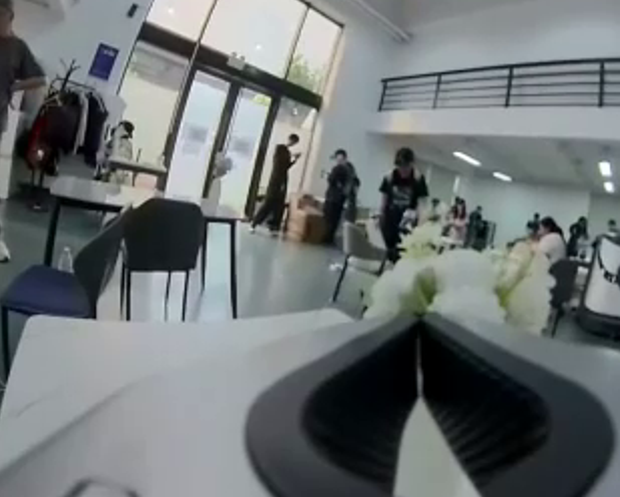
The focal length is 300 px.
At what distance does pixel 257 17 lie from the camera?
4383mm

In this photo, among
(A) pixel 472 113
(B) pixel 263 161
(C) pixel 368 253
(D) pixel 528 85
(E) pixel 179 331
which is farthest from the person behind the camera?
(B) pixel 263 161

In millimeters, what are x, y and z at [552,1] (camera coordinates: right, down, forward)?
(3744, -3970, 2721)

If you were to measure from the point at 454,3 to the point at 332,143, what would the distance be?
151.96 inches

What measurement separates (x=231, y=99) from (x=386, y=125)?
307.7cm

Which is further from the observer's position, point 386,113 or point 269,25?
point 386,113

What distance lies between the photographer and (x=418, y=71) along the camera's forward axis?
200.19 inches

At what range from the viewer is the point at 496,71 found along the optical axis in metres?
3.742

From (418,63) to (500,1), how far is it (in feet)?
6.880

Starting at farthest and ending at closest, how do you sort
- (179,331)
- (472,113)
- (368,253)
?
(472,113) → (368,253) → (179,331)

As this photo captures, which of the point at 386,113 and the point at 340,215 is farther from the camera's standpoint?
the point at 386,113

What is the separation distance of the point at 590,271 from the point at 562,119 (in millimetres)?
2284

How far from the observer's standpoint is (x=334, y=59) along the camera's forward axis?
5.240 meters

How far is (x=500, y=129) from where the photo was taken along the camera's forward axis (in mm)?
3767

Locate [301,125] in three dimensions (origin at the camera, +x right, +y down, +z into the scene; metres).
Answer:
(-0.236, -2.302, 5.539)

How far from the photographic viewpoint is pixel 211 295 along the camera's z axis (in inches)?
107.33

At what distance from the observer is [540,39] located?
9.964 ft

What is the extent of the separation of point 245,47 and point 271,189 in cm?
244.7

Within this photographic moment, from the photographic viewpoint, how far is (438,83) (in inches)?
184.87

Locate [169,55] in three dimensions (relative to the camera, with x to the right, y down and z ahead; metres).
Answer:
(-2.290, -2.687, 4.014)

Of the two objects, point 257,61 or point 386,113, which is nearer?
point 257,61

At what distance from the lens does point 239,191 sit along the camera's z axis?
541.5cm

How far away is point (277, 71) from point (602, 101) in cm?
536.9
